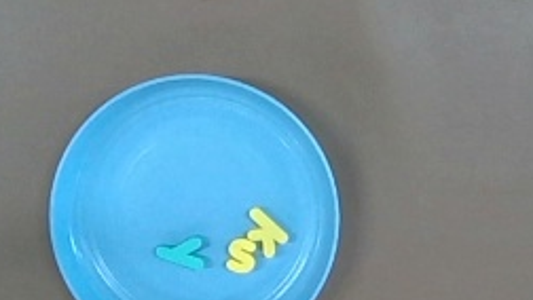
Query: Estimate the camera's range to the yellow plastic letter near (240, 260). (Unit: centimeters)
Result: 57.2 cm.
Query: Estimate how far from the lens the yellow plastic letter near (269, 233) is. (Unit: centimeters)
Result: 57.2 cm.
